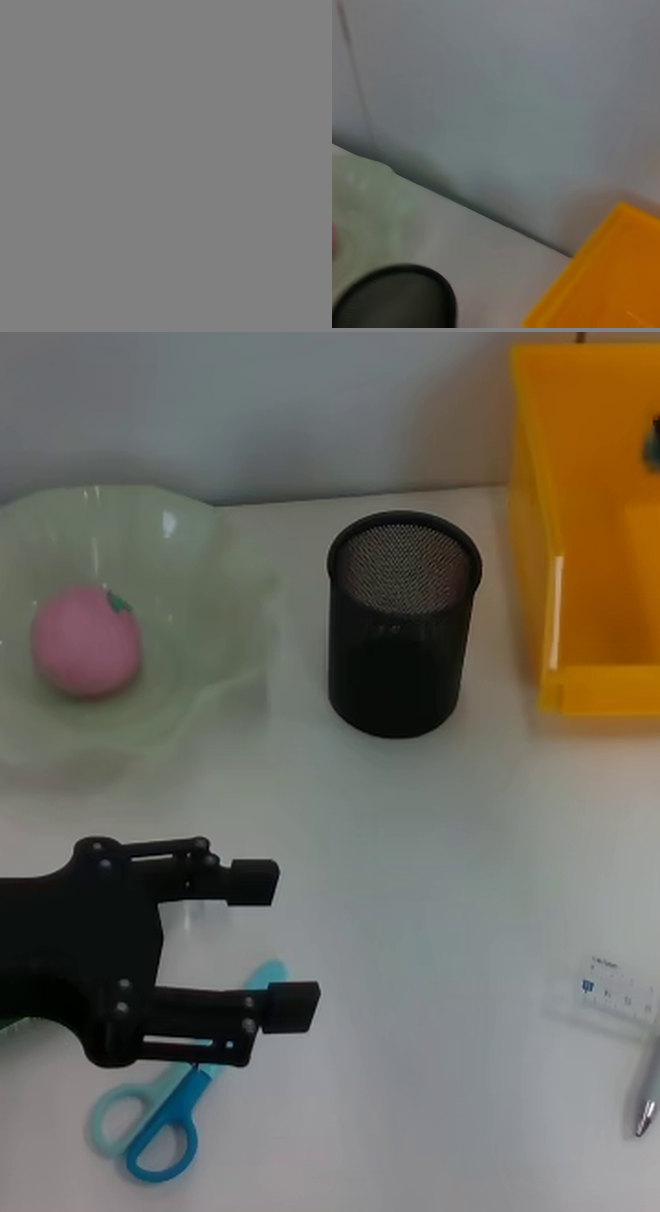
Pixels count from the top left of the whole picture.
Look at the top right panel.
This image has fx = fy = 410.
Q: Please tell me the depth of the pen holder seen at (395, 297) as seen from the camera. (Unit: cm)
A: Roughly 29.5 cm from the viewpoint.
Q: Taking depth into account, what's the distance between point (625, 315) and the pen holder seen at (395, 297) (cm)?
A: Around 21.0 cm, point to point.
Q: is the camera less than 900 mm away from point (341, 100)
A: Yes
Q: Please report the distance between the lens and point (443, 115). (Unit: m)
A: Point (443, 115) sits about 0.443 m away.
